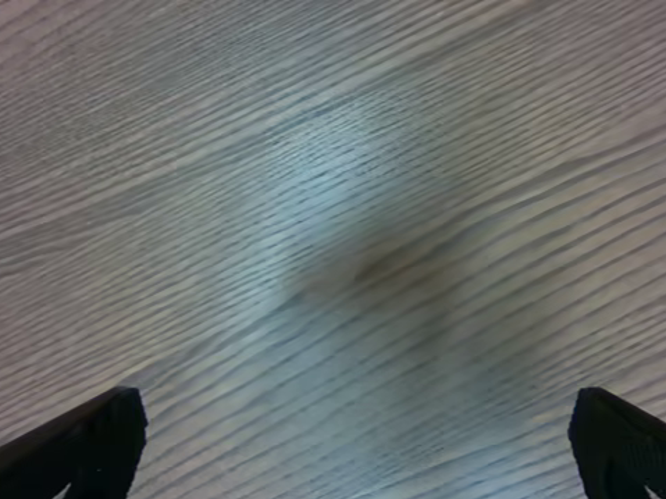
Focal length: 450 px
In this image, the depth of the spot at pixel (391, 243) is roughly 0.25 meters.
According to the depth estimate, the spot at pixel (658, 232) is 0.23 meters from the camera.
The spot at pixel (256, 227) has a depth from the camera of 0.25 meters.
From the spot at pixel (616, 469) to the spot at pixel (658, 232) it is 0.21 meters.
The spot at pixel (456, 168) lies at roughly 0.24 meters from the camera.
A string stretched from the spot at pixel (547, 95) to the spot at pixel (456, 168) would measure 0.06 meters.
